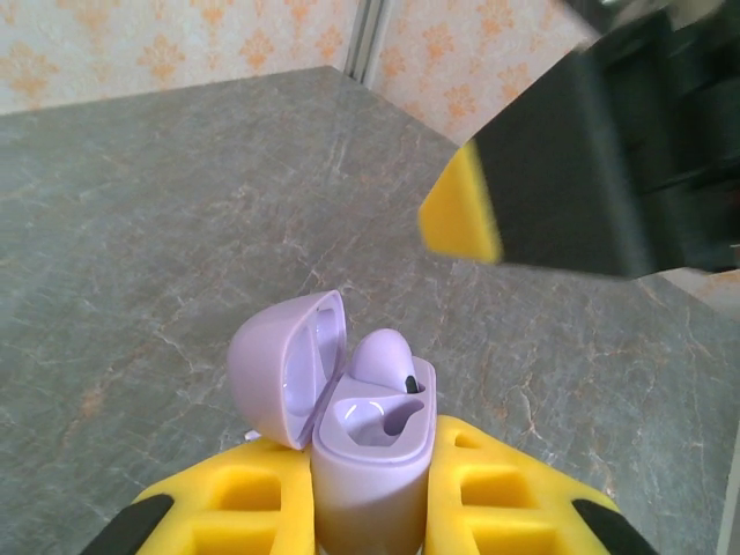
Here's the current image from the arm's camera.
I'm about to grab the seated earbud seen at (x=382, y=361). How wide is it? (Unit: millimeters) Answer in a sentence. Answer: A gripper closing on the seated earbud seen at (x=382, y=361) needs an opening of about 12 mm.
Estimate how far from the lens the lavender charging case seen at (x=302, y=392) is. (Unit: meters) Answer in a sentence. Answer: The lavender charging case seen at (x=302, y=392) appears at a camera distance of 0.081 m.
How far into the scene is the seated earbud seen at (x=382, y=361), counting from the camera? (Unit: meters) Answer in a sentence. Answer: The distance from the camera to the seated earbud seen at (x=382, y=361) is 0.091 m.
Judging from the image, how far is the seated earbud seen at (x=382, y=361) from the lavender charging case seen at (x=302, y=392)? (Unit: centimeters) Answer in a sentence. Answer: The direct distance between the seated earbud seen at (x=382, y=361) and the lavender charging case seen at (x=302, y=392) works out to 1.8 cm.
